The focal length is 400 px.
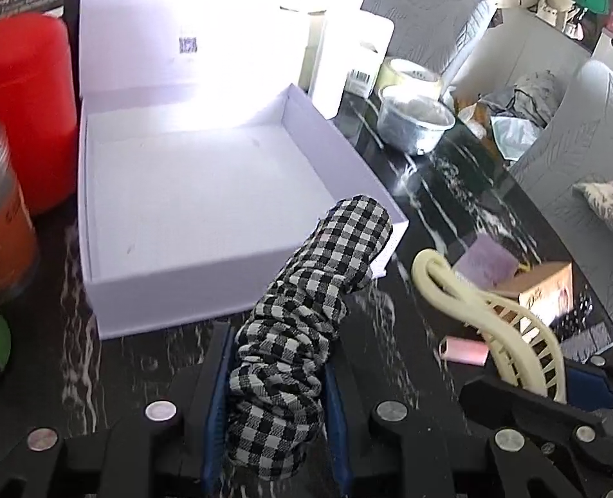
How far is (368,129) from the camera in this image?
18.91 inches

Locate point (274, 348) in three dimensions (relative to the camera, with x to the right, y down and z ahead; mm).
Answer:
(-8, 26, 99)

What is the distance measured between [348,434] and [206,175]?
1.010ft

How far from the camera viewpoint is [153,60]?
1.090 feet

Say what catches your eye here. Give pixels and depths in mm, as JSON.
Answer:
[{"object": "open white cardboard box", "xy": [210, 210], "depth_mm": 320}, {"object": "soft scrunchie", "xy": [303, 332], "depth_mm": 105}]

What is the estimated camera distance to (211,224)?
0.311 metres

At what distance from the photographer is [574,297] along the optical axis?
1.179 ft

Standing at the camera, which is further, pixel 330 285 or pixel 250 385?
pixel 330 285

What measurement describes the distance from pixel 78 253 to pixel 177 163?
133mm

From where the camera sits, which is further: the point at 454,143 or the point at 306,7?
the point at 454,143

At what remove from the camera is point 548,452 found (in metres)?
0.094

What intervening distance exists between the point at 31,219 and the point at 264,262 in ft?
0.685

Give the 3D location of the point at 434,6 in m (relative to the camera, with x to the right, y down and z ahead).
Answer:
(0.277, -0.496, 0.676)

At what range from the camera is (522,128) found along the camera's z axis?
1.684m

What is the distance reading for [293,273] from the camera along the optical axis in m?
0.119

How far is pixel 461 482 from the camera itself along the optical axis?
0.222ft

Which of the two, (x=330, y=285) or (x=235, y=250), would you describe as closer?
(x=330, y=285)

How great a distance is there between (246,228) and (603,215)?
479mm
